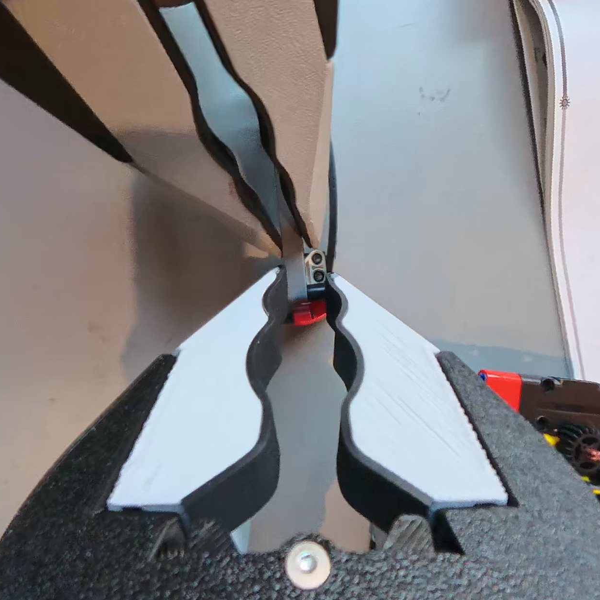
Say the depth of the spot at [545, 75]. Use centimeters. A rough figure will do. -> 21 cm
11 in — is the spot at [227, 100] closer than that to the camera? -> yes
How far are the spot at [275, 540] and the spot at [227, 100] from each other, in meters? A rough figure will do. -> 0.21 m
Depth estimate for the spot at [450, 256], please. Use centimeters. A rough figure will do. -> 20 cm
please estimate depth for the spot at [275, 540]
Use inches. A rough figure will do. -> 7 in
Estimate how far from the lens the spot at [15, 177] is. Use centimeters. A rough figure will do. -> 17 cm
